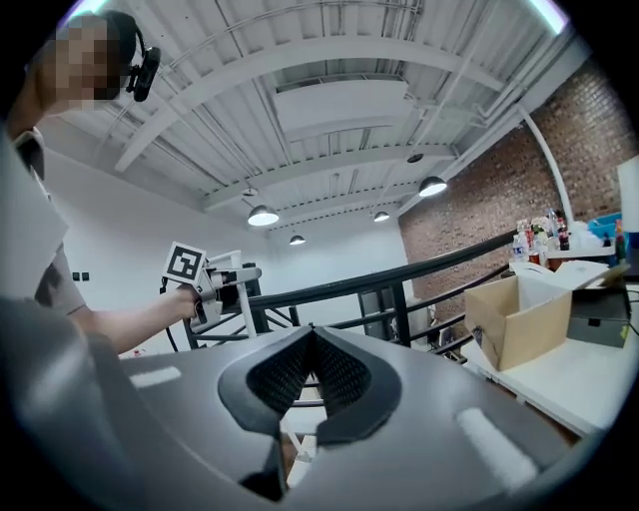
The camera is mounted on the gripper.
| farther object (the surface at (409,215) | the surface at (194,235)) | the surface at (409,215) |
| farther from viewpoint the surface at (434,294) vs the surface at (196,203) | the surface at (434,294) |
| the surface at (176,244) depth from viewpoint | 0.7 feet |
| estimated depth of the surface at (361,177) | 11.5 feet |
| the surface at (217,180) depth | 7.9 feet |
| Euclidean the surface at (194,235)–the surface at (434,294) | 22.4 feet |
